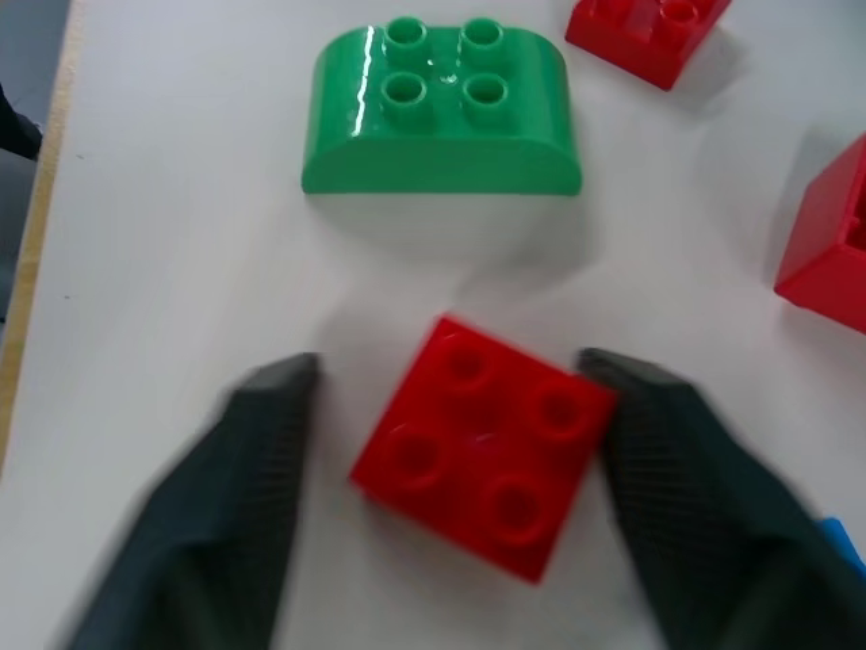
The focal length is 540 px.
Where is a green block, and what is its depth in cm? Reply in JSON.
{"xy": [422, 109], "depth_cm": 9.9}
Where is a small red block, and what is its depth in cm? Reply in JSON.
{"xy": [822, 271], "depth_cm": 9.7}
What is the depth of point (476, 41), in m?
0.108
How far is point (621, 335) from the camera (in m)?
0.106
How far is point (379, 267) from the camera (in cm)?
11.0
